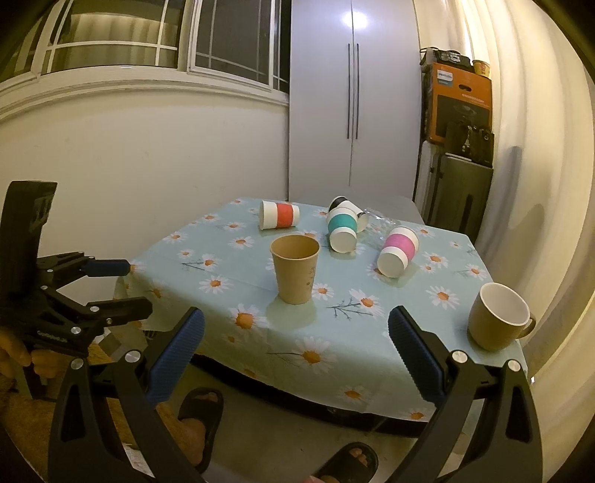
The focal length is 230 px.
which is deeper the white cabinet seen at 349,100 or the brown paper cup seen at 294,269 The white cabinet
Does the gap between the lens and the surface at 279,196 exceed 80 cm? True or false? True
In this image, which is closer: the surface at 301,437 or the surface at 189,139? The surface at 301,437
